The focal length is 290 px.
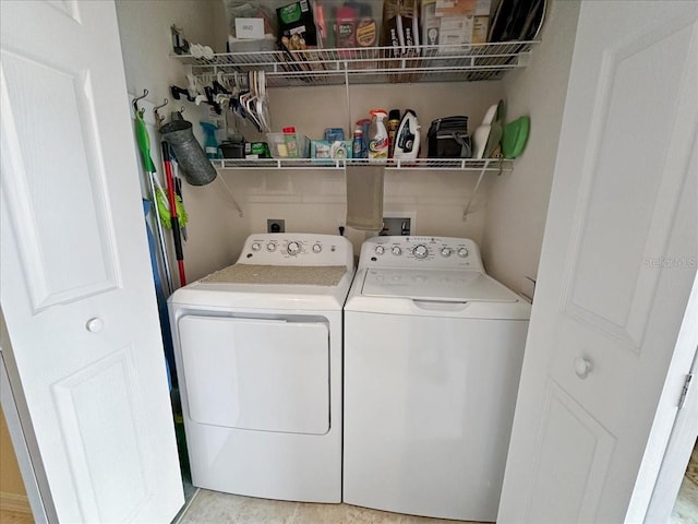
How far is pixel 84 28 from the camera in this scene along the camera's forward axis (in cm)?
84

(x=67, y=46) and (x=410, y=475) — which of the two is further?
(x=410, y=475)

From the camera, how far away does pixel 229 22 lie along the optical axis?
4.88 feet

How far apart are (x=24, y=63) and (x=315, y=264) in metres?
1.27

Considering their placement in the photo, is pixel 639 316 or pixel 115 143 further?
pixel 115 143

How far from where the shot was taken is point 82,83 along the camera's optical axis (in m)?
0.84

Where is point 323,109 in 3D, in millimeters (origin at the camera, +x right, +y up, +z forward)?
(-165, 981, 1877)

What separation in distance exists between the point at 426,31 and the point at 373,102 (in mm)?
534

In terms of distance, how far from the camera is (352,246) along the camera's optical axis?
74.9 inches

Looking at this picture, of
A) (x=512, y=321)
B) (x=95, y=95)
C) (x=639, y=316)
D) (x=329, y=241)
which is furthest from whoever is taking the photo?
(x=329, y=241)

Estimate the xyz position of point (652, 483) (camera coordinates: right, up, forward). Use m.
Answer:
(0.62, -0.45, 0.60)

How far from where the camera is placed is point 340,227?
204cm

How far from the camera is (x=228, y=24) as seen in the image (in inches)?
59.4

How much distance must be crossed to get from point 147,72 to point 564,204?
1719 mm

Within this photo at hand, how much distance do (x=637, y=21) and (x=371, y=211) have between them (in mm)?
1100

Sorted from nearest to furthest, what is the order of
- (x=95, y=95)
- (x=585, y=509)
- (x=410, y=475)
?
(x=585, y=509) → (x=95, y=95) → (x=410, y=475)

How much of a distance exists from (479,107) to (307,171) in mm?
1142

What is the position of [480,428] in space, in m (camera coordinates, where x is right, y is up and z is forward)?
(0.56, -0.71, 1.24)

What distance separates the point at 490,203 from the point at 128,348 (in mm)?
1959

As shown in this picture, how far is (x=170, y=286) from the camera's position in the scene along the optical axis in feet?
4.69

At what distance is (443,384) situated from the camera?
3.95 feet

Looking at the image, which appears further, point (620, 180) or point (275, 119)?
point (275, 119)

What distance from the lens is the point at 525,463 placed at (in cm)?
98
